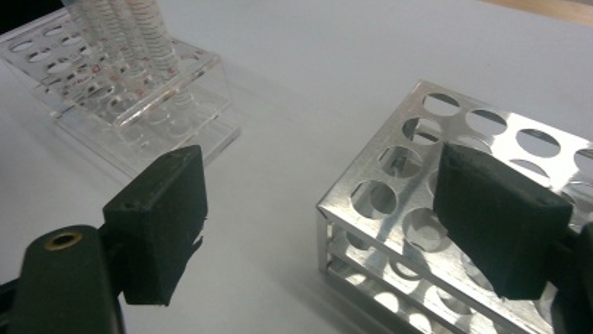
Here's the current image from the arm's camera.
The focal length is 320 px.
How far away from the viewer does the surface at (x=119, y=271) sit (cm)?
I'd say 7 cm.
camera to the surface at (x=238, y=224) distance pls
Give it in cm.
Depth: 21 cm.
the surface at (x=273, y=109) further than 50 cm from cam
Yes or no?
no
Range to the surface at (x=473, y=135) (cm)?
About 15 cm from the camera.
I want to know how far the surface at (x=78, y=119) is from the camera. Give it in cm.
28 cm from the camera.
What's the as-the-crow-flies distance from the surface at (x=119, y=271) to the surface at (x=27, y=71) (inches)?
Estimated: 9 in.
